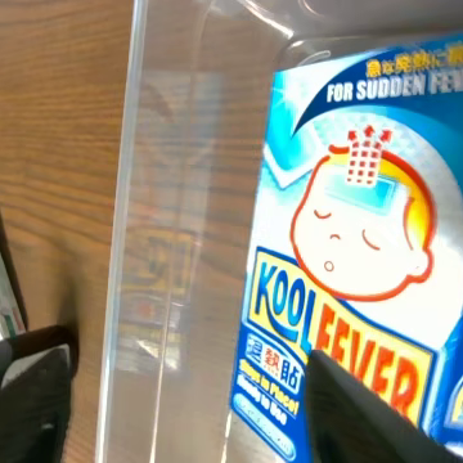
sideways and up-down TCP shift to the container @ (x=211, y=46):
Right: 0.013 m and up: 0.067 m.
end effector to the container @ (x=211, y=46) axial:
0.191 m.
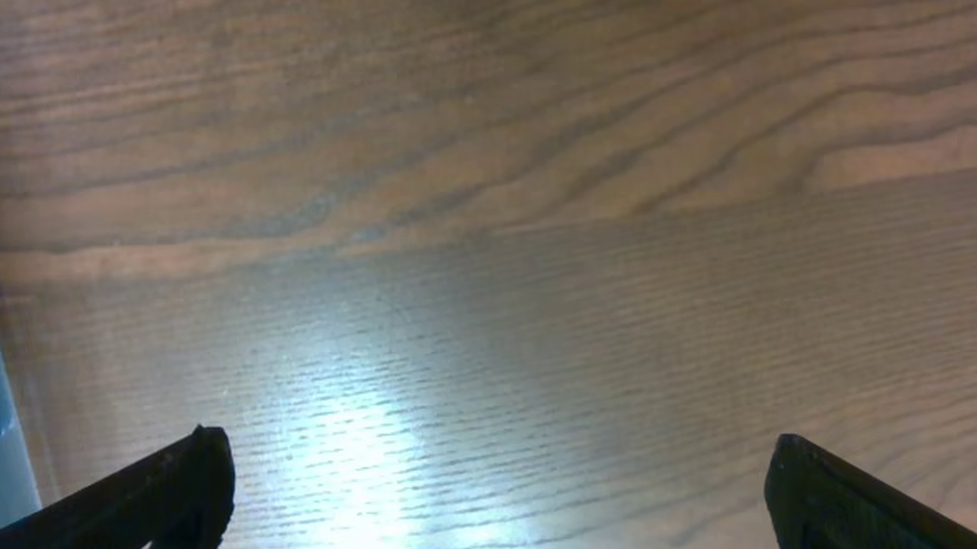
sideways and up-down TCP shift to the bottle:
Left: 0.240 m and down: 0.135 m.
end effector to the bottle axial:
0.119 m.
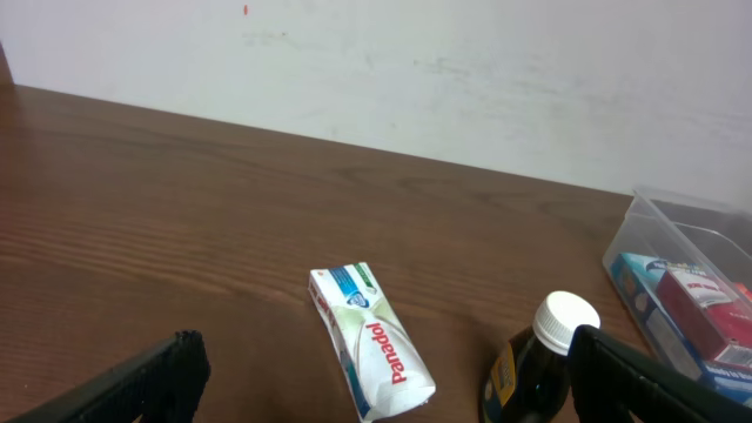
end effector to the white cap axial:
0.091 m.
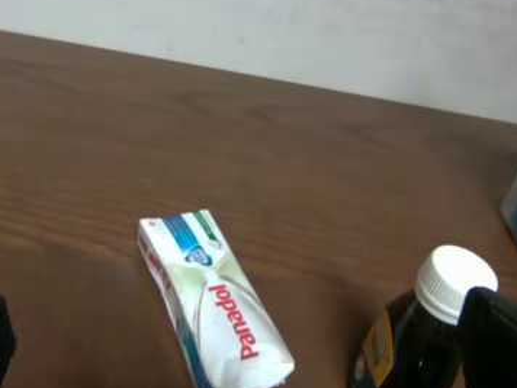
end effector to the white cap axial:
0.091 m.
